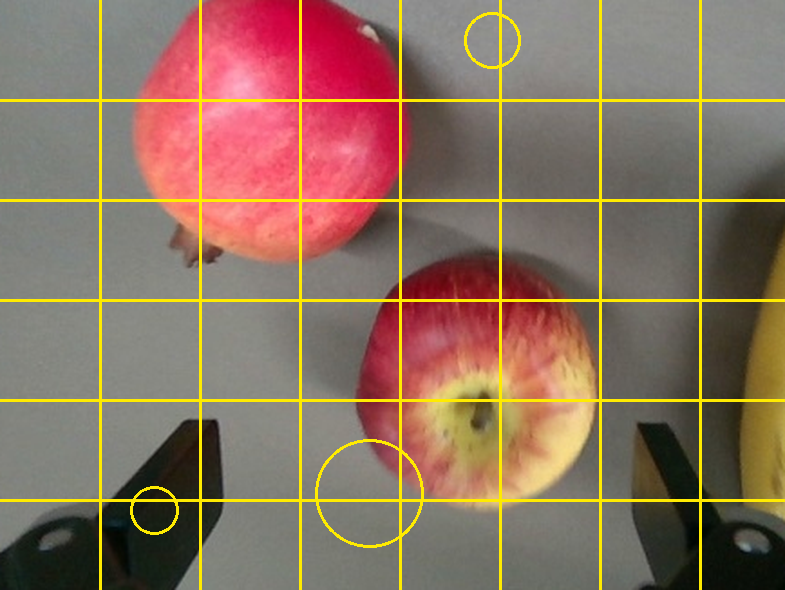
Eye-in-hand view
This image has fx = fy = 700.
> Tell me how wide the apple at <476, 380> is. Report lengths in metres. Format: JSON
{"value_m": 0.068}
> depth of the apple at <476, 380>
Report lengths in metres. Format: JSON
{"value_m": 0.195}
